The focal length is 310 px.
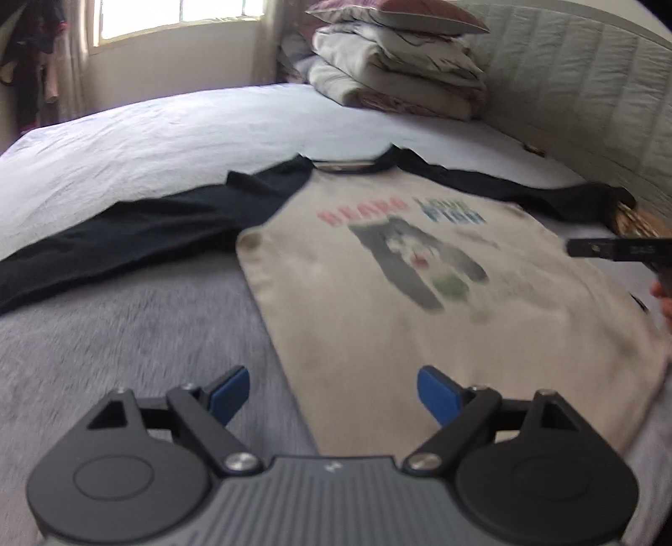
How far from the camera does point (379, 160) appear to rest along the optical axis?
1.357 ft

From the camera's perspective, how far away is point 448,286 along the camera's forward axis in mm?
236

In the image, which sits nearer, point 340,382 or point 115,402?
point 115,402

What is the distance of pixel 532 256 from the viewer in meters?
0.289

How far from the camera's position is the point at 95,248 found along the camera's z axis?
0.752 feet

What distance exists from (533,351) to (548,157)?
0.880m

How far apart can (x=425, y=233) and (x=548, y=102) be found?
3.070 feet

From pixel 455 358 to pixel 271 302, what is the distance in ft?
0.406

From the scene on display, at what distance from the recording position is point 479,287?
0.785 ft

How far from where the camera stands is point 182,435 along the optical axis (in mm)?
78

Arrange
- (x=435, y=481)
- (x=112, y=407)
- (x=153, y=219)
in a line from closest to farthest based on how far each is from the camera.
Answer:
(x=435, y=481) < (x=112, y=407) < (x=153, y=219)

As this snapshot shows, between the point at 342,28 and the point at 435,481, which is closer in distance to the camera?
the point at 435,481

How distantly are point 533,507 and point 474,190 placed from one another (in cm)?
43.2

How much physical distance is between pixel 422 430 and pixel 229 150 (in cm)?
47.7

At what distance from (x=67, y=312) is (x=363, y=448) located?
0.763 ft

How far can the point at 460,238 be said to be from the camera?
29.4 cm

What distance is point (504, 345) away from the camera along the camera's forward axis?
0.195 m

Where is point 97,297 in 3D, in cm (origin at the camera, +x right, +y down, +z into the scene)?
(-18.4, 0.1, 19.5)

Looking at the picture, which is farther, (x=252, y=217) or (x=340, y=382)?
(x=252, y=217)

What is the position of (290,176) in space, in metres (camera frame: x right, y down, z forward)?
(-0.052, -0.145, 0.359)

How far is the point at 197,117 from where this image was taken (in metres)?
0.666

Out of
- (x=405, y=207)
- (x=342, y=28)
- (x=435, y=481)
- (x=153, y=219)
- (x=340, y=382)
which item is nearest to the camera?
(x=435, y=481)

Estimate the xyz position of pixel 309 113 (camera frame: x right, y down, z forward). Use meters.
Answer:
(-0.062, -0.476, 0.715)
